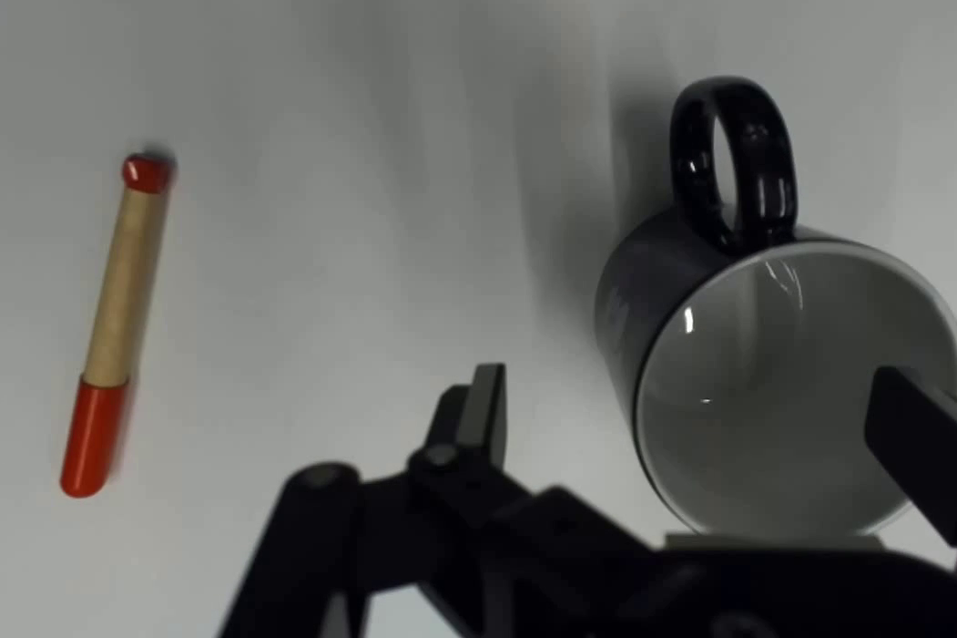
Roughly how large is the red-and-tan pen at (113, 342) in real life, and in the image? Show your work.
Real size ~ 13.4 cm
Edges: (82, 496), (151, 156)
Size in the image = sqrt((151 - 82)**2 + (496 - 156)**2) = 347 px
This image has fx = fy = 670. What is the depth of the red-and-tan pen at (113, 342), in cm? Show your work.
Distance from the camera = focal length * real size / size in the image = 670 * 13.4 / 347 = 25.9 cm
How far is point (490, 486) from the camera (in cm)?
10.8
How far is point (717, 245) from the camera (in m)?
0.195
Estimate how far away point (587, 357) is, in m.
0.270
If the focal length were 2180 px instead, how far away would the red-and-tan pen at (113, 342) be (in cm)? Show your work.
Distance from the camera = focal length * real size / size in the image = 2180 * 13.4 / 347 = 84.2 cm
